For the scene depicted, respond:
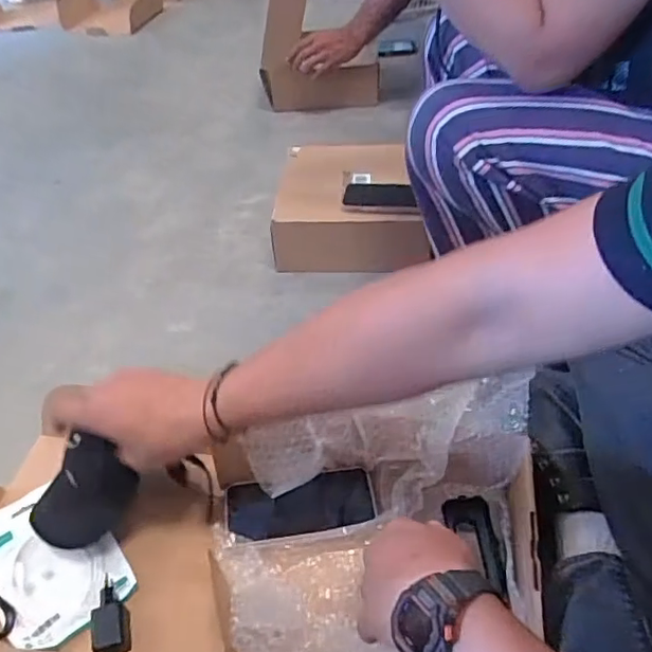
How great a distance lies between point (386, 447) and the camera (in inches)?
26.21

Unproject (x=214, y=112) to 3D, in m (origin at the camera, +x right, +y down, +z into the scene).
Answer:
(-0.285, -0.539, 1.538)

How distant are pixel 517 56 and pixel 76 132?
3.830 feet

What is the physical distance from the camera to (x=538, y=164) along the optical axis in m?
0.68

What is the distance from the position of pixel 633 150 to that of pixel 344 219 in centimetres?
41.4

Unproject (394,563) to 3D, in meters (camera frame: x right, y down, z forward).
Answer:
(0.050, 0.174, 0.432)

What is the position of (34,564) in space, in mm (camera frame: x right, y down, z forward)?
(-319, 262, 641)

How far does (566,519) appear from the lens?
0.59 meters

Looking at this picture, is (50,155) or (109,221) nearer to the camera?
(109,221)

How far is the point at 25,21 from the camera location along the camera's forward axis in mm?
2025

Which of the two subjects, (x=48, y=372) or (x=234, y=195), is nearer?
(x=48, y=372)

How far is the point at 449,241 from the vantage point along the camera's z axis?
875 millimetres

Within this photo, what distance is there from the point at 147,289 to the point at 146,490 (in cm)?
43.9

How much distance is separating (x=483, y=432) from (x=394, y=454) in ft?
0.34

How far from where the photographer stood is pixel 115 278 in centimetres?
103.8

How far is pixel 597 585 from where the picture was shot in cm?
50.5

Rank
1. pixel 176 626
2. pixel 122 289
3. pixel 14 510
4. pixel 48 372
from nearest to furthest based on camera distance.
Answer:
pixel 176 626 < pixel 14 510 < pixel 48 372 < pixel 122 289

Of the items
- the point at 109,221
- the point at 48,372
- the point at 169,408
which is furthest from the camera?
the point at 109,221

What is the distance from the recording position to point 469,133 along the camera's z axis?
27.06 inches

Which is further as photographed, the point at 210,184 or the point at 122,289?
the point at 210,184

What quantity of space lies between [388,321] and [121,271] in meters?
0.77

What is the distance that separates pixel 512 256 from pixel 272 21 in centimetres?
118.3

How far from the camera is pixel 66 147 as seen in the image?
1416 mm
